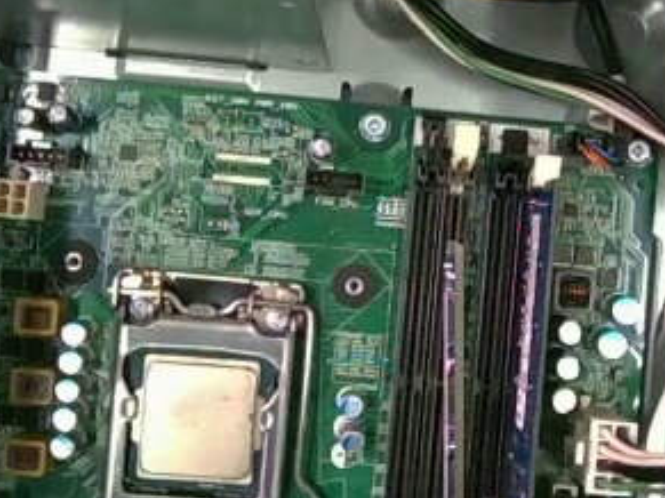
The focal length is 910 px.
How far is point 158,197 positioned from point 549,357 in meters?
0.113

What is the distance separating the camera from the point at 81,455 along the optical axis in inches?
9.79

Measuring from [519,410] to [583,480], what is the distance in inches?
0.94

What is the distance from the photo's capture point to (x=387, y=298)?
0.247 metres

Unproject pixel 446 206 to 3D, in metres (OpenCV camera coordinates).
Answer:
(0.031, -0.011, 0.241)

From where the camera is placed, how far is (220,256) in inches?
9.72

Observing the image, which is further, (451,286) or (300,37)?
(451,286)

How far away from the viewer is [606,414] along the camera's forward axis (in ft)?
0.754

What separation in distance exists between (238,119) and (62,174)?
0.049 metres

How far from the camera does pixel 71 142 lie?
0.813 ft

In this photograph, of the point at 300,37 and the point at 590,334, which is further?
the point at 590,334

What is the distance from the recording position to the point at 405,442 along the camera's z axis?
0.792 ft

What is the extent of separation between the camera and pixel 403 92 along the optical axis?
253 millimetres

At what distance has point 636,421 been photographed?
0.241 m

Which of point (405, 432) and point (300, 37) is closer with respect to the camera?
point (300, 37)

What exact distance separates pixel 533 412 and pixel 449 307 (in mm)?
40

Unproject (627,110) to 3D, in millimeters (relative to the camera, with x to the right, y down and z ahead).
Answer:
(79, -37, 234)

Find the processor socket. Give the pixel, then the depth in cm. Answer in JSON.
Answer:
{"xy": [204, 412], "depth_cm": 24.2}
